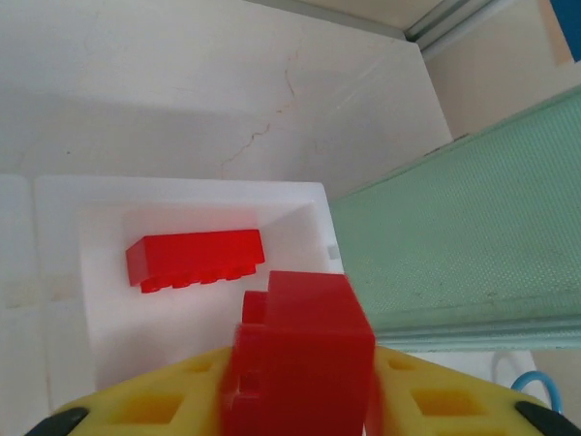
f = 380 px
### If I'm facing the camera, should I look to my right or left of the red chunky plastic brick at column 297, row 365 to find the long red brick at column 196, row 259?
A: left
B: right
B

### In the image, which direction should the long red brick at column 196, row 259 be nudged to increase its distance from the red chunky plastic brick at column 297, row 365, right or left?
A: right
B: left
B

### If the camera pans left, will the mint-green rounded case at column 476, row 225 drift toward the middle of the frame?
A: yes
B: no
B

